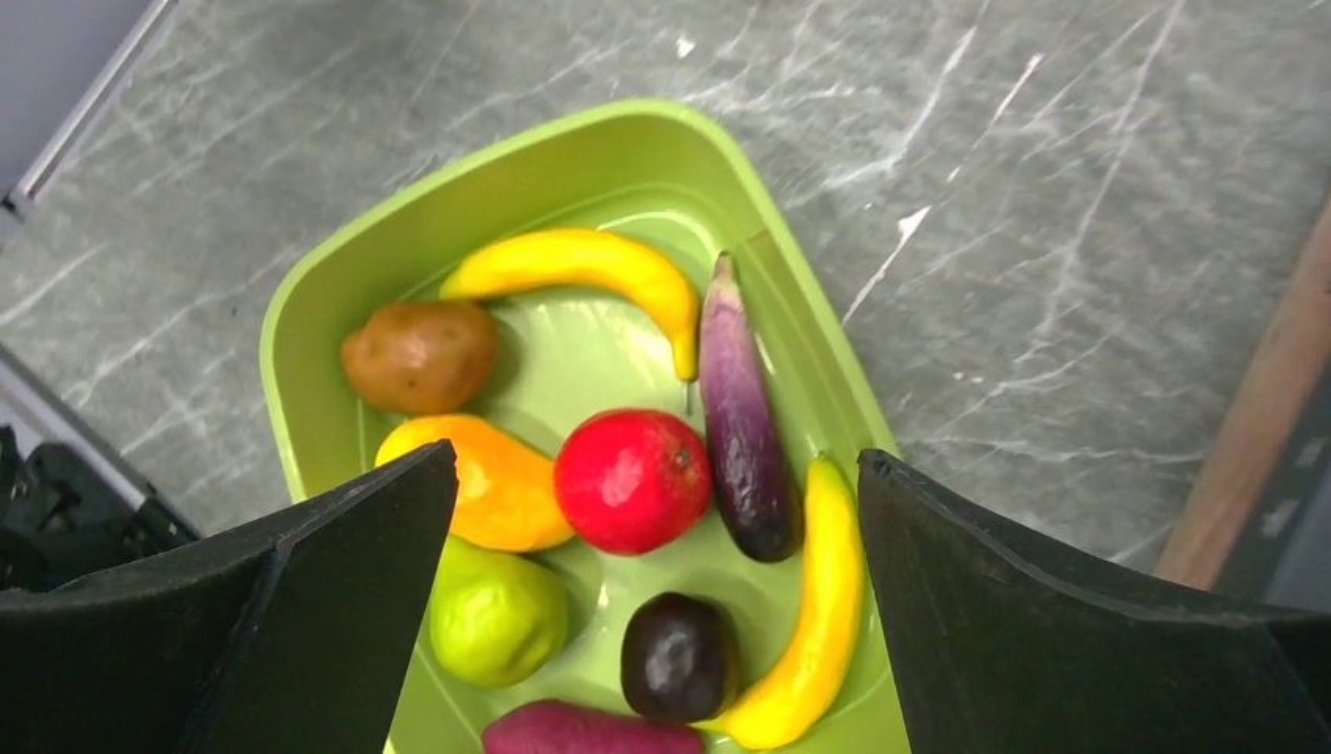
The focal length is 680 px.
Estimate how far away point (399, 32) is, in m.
0.453
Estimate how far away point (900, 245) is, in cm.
39.5
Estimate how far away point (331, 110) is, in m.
0.455
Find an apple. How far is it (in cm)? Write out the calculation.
Location: (633, 479)
Edge pixels: (554, 481), (710, 481)
Size in pixels = 710 - 554 = 156 px
Real size ~ 7.8 cm
Depth = focal length * real size / size in pixels = 680 * 7.8 / 156 = 34.0 cm
